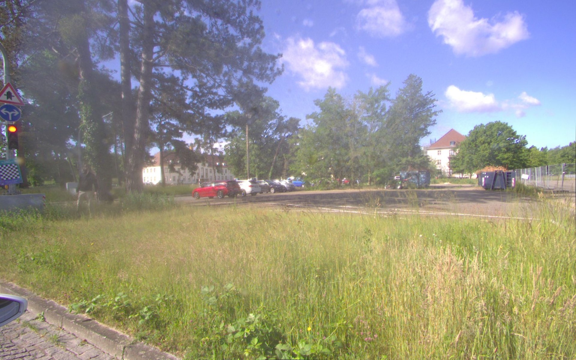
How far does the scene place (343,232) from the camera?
5.25 m

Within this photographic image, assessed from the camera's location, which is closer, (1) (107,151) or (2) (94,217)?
(2) (94,217)

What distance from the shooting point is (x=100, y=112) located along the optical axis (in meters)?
13.3

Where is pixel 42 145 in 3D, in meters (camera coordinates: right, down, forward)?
(-24.48, -3.83, 29.29)

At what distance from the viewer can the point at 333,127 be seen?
29428mm

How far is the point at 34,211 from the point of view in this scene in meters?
9.42

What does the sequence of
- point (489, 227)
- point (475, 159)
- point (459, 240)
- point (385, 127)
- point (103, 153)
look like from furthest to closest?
point (475, 159)
point (385, 127)
point (103, 153)
point (489, 227)
point (459, 240)

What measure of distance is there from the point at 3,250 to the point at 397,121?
27.7 metres

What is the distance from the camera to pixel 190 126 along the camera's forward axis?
17167 mm

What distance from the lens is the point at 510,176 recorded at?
83.7 feet

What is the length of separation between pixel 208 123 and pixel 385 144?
15935 millimetres

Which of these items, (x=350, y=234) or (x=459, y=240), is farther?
(x=350, y=234)

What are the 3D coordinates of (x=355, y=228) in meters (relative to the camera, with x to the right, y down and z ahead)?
(1.36, 0.83, 5.94)

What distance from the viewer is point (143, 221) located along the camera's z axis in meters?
7.64

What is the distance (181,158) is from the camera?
129 ft

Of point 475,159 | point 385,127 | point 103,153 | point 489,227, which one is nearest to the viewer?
point 489,227

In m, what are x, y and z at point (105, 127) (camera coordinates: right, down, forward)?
(-8.43, -2.56, 13.59)

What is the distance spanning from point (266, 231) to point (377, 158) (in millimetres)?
24883

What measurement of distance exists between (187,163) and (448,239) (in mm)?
39311

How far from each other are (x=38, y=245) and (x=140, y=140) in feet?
29.1

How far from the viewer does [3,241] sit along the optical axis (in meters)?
6.21

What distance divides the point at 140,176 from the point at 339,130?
2088 centimetres

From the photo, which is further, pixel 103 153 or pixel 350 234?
pixel 103 153
